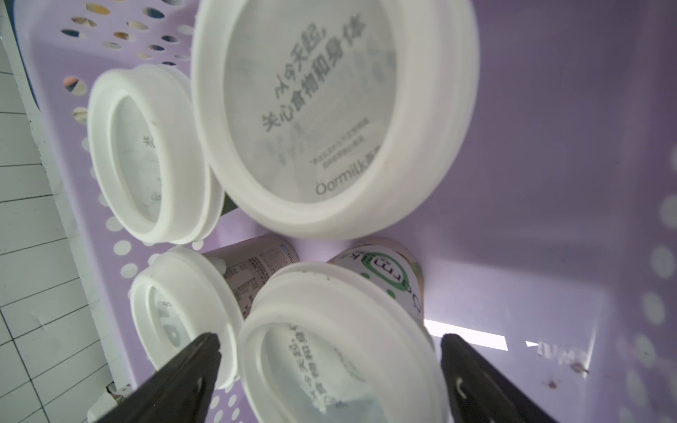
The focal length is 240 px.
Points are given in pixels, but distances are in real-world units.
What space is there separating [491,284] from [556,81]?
0.266ft

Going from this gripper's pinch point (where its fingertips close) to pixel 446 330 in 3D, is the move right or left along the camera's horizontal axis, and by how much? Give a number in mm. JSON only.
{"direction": "right", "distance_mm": 63}

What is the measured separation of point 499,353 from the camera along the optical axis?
0.383ft

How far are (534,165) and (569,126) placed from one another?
16mm

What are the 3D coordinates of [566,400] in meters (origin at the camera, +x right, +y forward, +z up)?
(0.108, 0.107, -0.080)

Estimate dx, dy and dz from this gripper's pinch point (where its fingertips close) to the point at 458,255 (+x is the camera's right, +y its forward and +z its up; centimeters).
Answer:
(6.3, 2.1, 3.0)

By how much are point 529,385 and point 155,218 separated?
0.192 m

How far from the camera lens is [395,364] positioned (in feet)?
0.197

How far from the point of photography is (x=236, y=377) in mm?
111

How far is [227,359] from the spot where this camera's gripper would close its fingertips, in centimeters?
4.8

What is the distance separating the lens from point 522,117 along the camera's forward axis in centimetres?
9.3

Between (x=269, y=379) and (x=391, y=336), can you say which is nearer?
(x=391, y=336)

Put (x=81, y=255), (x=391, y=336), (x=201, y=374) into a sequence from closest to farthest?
(x=391, y=336) → (x=201, y=374) → (x=81, y=255)

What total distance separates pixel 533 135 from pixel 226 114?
0.112 meters

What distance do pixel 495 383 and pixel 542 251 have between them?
0.059 meters

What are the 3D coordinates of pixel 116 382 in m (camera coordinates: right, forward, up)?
(-0.464, 0.517, -0.350)

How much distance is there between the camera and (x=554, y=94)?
0.087 m

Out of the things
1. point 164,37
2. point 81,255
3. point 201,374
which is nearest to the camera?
point 201,374

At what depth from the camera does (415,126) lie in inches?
1.76

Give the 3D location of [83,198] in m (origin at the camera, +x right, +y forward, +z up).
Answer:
(-0.140, 0.135, 0.007)

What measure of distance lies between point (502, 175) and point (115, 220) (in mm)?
211

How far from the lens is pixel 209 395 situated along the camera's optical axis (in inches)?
3.49

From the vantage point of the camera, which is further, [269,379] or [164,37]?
[164,37]

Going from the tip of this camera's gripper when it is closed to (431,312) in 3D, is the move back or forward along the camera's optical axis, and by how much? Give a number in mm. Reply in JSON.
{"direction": "forward", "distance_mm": 34}

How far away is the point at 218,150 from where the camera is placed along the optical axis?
0.226 ft

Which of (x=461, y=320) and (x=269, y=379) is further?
(x=461, y=320)

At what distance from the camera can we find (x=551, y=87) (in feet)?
0.287
